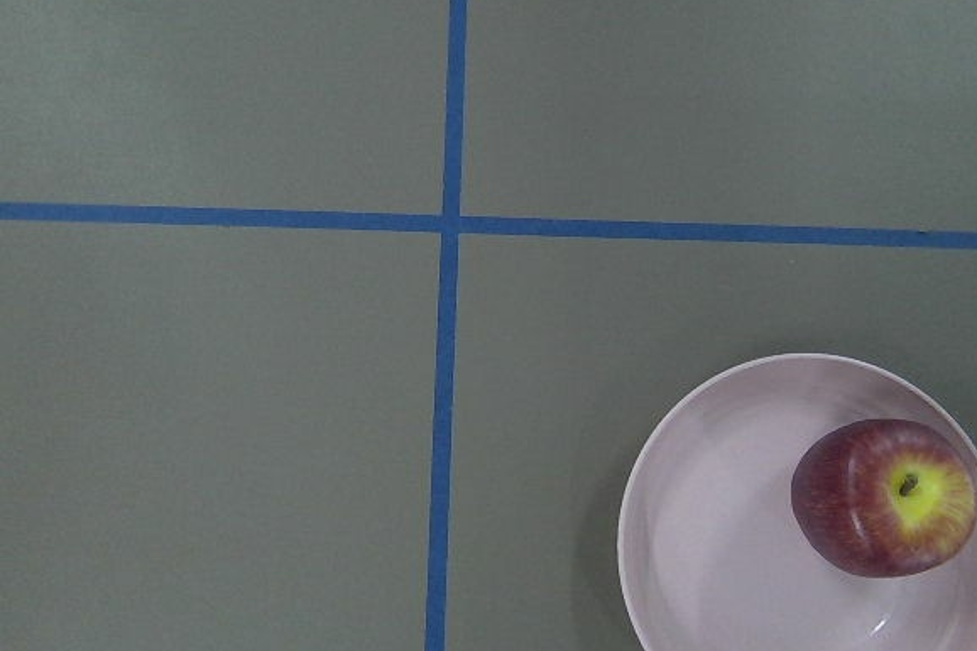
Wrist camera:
* **the apple est. width:** 0.078 m.
